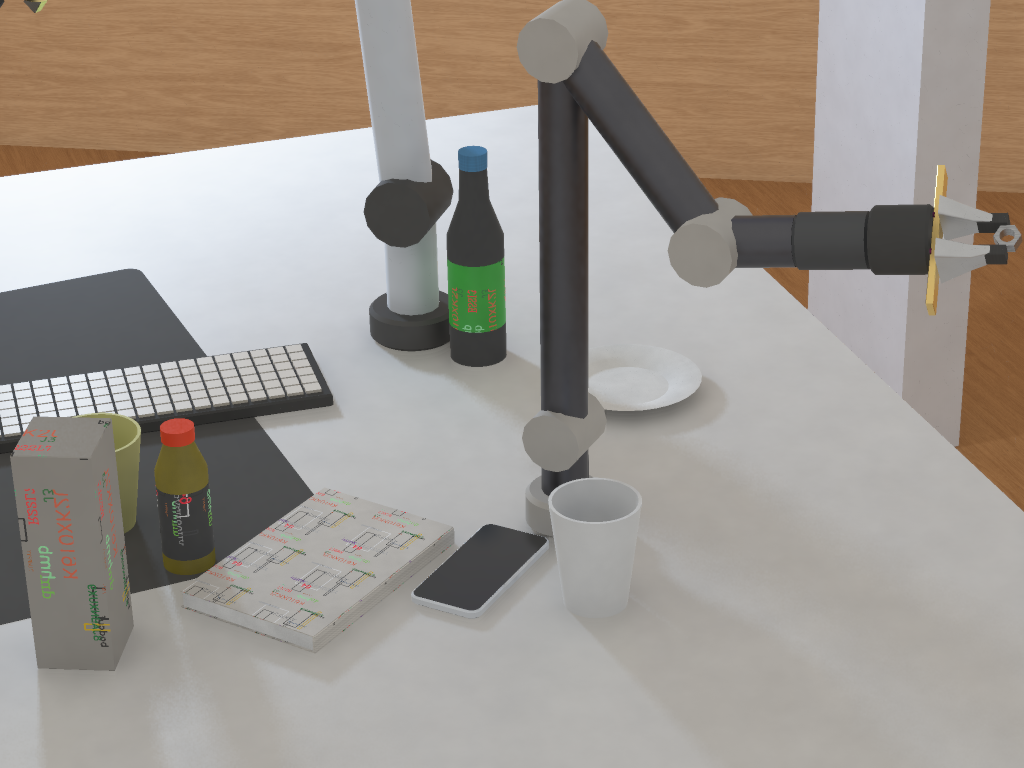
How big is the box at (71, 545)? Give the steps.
Physical size ≈ 21.6 cm
Opposite edges: (58, 417), (85, 669)
Size in the image = √((85 - 58)² + (669 - 417)²) = 253 px
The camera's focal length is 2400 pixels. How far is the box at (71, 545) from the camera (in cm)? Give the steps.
Distance = focal length · physical size / size in the image = 2400 · 21.6 / 253 = 204.9 cm
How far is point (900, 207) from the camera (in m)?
1.93
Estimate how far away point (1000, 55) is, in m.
5.09
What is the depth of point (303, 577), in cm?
211.3
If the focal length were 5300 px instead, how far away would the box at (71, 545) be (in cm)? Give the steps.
Distance = focal length · physical size / size in the image = 5300 · 21.6 / 253 = 452.5 cm
